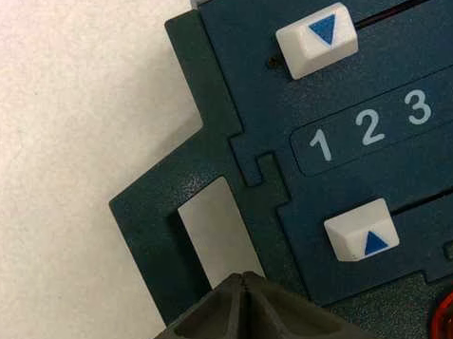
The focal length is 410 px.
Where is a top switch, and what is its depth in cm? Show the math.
Location: (317, 41)
Edges: (284, 55), (354, 24)
Size in pixels = sqrt((354 - 284)**2 + (55 - 24)**2) = 77 px
True size ~ 1.8 cm
Distance from the camera = focal length * true size / size in pixels = 410 * 1.8 / 77 = 9.6 cm
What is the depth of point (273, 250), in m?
0.124
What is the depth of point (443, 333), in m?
0.129
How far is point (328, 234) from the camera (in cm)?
12.2
